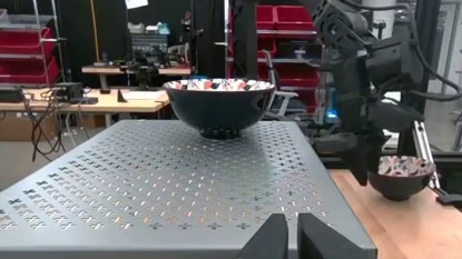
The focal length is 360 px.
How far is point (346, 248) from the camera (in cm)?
8.0
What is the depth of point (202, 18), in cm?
451.5
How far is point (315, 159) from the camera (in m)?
0.323
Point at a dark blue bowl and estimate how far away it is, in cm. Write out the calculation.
Pixel: (219, 111)
Edge pixels: (172, 108), (264, 110)
Size in the image = sqrt((264 - 172)^2 + (110 - 108)^2) = 92 px
True size: about 9.4 cm
Distance from the camera = focal length * true size / size in the image = 360 * 9.4 / 92 = 36.8 cm
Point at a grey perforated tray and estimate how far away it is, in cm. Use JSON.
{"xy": [155, 199], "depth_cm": 23.6}
